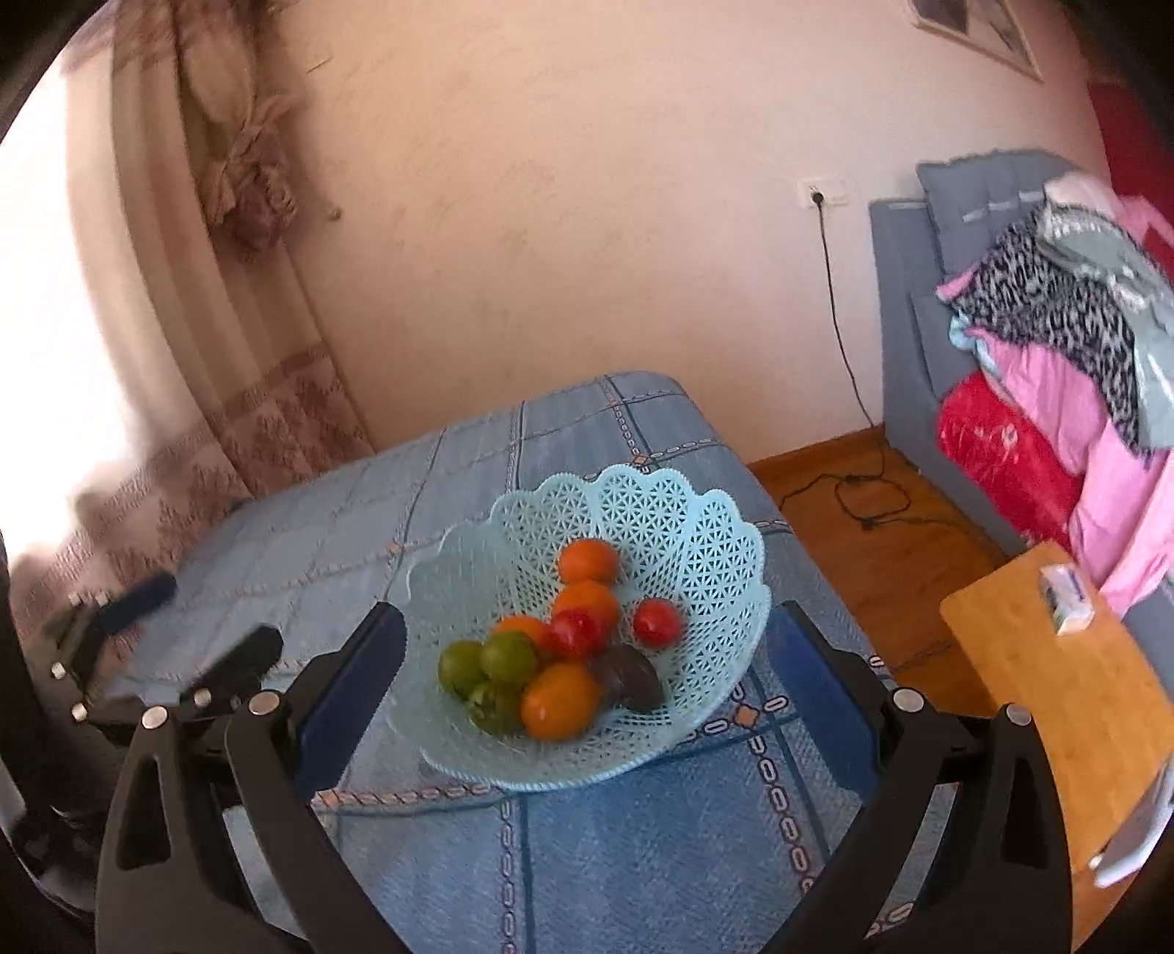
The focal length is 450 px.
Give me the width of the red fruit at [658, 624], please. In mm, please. ~28 mm
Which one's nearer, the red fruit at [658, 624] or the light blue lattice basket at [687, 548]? the red fruit
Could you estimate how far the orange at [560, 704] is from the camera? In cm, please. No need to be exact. ~19 cm
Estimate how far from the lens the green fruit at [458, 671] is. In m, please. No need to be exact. ~0.22 m
